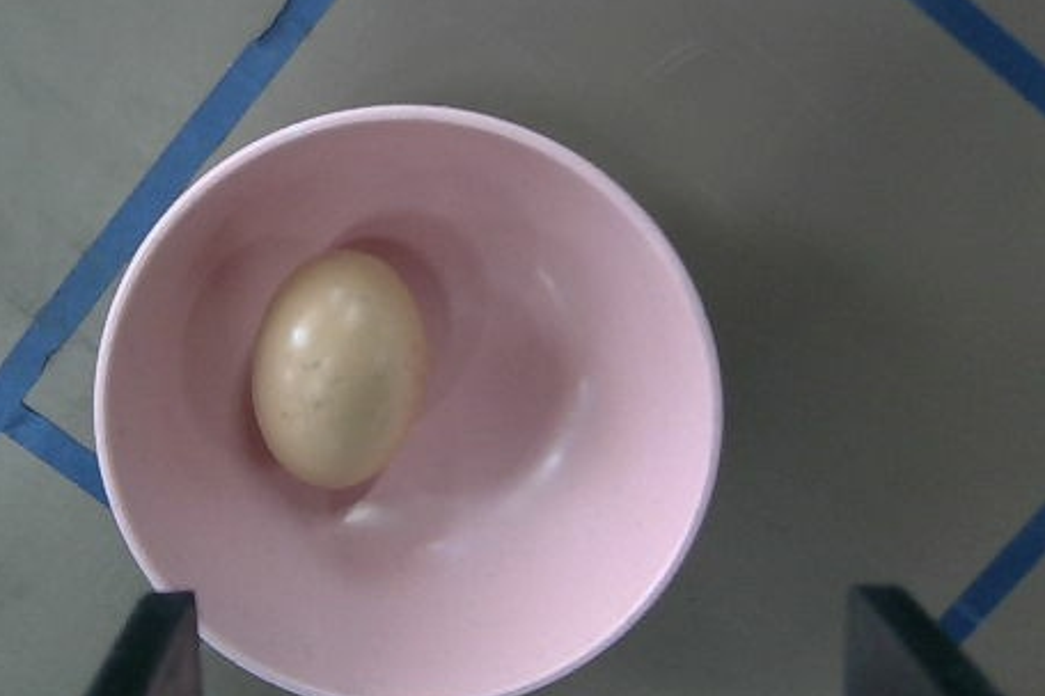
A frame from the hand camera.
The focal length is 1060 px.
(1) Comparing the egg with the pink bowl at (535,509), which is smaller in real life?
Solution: egg
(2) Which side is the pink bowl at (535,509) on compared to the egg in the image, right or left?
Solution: right
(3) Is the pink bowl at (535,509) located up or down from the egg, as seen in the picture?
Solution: down
